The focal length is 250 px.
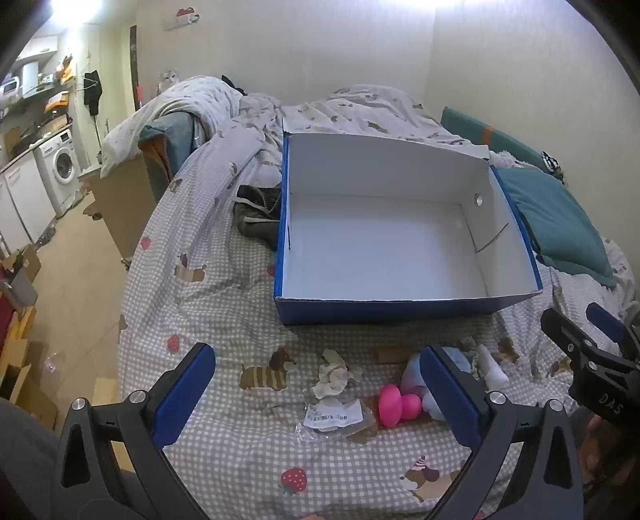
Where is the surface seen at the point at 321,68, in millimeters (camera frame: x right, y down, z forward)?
(25, -1366, 1235)

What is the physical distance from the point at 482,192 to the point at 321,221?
0.29 meters

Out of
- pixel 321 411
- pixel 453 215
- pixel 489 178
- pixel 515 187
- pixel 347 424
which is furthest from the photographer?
pixel 515 187

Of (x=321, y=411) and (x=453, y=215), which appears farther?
(x=453, y=215)

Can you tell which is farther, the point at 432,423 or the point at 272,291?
the point at 272,291

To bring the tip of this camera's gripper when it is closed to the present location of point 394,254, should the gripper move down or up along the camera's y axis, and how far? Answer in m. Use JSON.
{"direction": "up", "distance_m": 0.062}

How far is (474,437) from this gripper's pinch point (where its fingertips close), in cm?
9.4

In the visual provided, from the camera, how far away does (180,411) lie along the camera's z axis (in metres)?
0.07

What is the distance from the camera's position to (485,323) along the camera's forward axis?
0.32 metres

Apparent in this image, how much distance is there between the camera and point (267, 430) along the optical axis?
0.20 m

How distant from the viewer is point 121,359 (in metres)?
0.24

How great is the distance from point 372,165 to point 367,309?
9.03 inches

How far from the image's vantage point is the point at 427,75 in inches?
52.00

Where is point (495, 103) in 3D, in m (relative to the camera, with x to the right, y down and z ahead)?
(1.101, -1.045, 0.945)

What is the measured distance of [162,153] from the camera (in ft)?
1.30

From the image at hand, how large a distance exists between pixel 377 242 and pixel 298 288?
140mm

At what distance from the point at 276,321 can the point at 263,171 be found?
0.46 m

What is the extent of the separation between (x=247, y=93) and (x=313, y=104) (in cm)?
53.3

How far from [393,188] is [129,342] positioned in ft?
1.53

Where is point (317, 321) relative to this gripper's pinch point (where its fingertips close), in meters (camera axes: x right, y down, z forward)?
(0.000, 0.022, 0.152)

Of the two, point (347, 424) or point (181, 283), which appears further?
point (181, 283)

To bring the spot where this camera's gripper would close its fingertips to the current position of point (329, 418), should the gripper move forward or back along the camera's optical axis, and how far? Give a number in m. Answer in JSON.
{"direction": "forward", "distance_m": 0.072}

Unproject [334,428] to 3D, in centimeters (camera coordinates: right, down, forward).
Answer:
(1.6, 14.4, 19.4)

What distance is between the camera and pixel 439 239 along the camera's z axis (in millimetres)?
378

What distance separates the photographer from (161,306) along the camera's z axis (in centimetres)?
29.7

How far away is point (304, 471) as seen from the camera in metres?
0.16

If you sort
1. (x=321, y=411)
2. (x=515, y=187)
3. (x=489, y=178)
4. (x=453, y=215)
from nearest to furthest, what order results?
1. (x=321, y=411)
2. (x=489, y=178)
3. (x=453, y=215)
4. (x=515, y=187)
